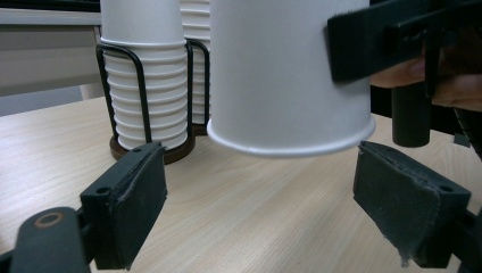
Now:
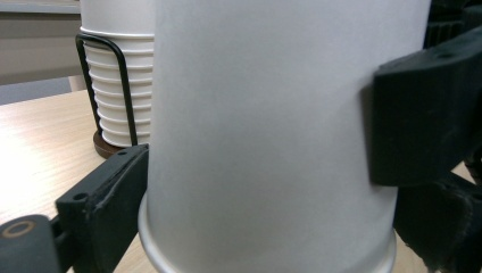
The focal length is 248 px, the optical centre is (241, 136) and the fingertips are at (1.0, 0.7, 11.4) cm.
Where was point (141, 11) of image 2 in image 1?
[159, 21]
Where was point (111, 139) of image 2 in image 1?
[127, 144]
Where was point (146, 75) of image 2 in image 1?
[161, 82]
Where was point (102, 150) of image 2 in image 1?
[118, 155]
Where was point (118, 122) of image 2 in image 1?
[135, 127]
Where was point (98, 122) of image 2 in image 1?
[114, 127]
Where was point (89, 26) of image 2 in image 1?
[108, 36]
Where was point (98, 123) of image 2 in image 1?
[114, 129]
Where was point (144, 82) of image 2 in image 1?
[160, 89]
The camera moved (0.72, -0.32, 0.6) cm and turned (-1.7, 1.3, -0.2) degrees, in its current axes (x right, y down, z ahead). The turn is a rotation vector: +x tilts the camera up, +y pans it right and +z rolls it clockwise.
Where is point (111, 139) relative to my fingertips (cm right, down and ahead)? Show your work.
Match in image 1: (127, 144)
Lens distortion: small
Without the rotation = (127, 144) rotated by (1.7, -1.3, 0.2) degrees = (120, 136)
Parallax in x = 120 - 111 = 9 px, too small to triangulate
Depth ≈ 27.0 cm
Right of the camera = (x - centre x) × depth / focal length = (111 - 241) × 27.0 / 248 = -14.2 cm
Down from the camera = (y - centre y) × depth / focal length = (139 - 136) × 27.0 / 248 = 0.3 cm
From the fingertips = (right, down, depth) - fingertips = (-14.2, 0.3, 27.0) - (1.0, 0.7, 11.4) = (-15.2, -0.4, 15.6) cm
If I closed now, would that point be between the fingertips? no
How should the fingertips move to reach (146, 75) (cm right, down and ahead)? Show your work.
Match in image 1: (161, 82)
Lens distortion: small
Without the rotation = (161, 82) rotated by (1.7, -1.3, 0.2) degrees = (154, 74)
Parallax in x = 154 - 146 = 8 px, too small to triangulate
Depth ≈ 24.3 cm
Right of the camera = (x - centre x) × depth / focal length = (146 - 241) × 24.3 / 248 = -9.3 cm
Down from the camera = (y - centre y) × depth / focal length = (75 - 136) × 24.3 / 248 = -6.0 cm
From the fingertips = (right, down, depth) - fingertips = (-9.3, -6.0, 24.3) - (1.0, 0.7, 11.4) = (-10.3, -6.7, 12.9) cm
If I closed now, would that point be between the fingertips? no
